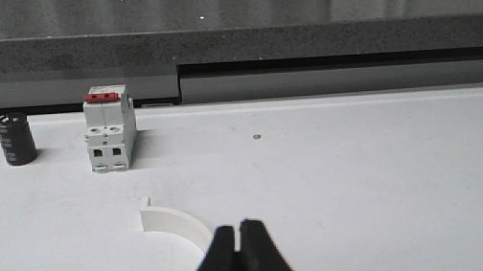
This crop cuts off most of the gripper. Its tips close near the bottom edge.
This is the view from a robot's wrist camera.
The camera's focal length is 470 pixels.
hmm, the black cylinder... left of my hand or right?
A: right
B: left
B
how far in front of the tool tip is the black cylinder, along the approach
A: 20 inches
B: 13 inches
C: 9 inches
B
